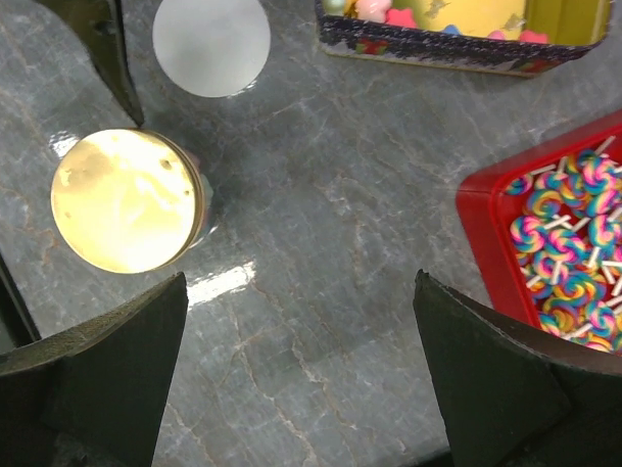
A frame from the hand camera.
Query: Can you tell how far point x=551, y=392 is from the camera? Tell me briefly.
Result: Estimated at 6.9 centimeters.
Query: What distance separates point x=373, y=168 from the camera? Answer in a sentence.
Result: It's 29.1 centimeters away.
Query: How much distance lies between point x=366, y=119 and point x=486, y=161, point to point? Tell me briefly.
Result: About 9.5 centimeters apart.
